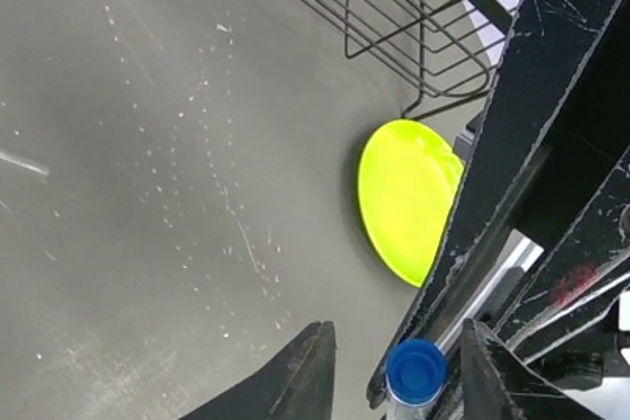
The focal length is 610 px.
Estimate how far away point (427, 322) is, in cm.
15.7
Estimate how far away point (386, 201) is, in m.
0.521
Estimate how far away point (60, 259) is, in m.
0.336
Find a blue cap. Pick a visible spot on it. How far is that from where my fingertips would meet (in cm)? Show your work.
Where the fingertips would meet: at (396, 337), depth ≈ 14.9 cm
Blue cap: at (417, 365), depth ≈ 13.3 cm
Forward = object depth - fingertip depth = 13.3 - 14.9 = -1.6 cm
Right of the fingertips ≈ 0.5 cm
Down from the fingertips ≈ 0.4 cm
Distance = sqrt(forward^2 + right^2 + down^2) = sqrt((-1.6)^2 + 0.5^2 + 0.4^2) = 1.7 cm
